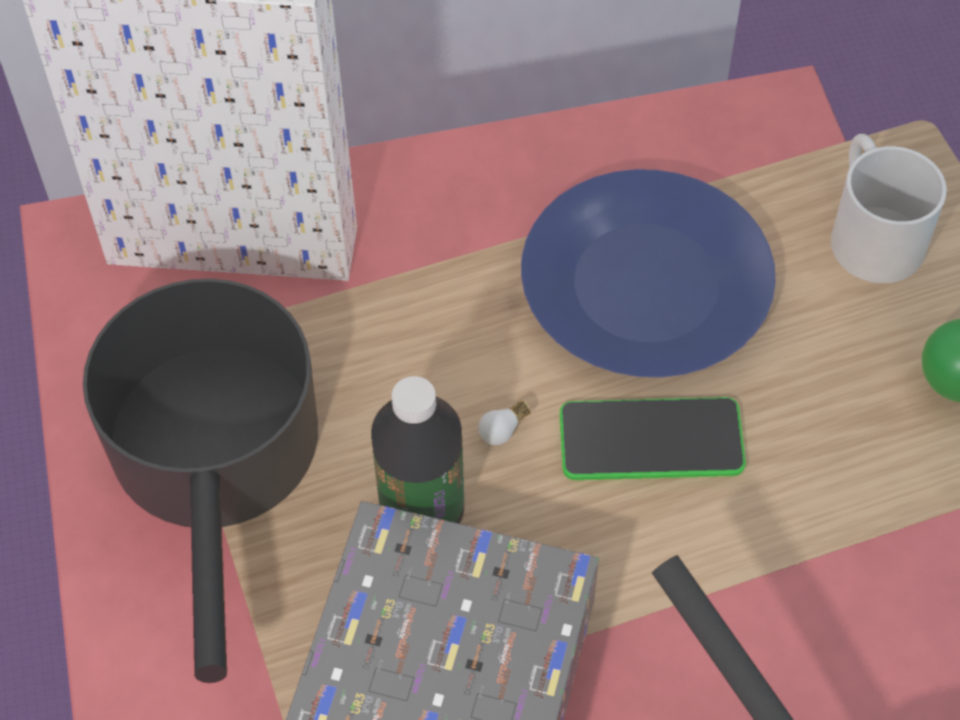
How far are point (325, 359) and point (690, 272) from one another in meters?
0.312

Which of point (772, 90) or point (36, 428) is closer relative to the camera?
point (772, 90)

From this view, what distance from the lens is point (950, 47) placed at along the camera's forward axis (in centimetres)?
244.6

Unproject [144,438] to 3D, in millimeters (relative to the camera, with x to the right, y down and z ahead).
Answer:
(-264, 62, 1396)

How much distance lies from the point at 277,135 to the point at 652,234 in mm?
349

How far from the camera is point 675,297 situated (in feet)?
4.802

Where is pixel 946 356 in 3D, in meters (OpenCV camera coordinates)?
(0.360, -0.003, 1.369)

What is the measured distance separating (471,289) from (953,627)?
469 mm

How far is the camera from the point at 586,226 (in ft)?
4.912

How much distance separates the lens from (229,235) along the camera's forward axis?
1441mm

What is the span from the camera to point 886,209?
1510mm

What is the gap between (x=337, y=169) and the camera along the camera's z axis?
1369mm

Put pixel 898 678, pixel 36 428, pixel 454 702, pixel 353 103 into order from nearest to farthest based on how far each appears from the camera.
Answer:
pixel 454 702 < pixel 898 678 < pixel 353 103 < pixel 36 428

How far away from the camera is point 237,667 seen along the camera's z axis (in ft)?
4.261

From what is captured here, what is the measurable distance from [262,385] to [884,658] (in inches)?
20.68

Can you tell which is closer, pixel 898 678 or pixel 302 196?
pixel 898 678

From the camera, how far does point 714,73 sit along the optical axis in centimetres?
191.5
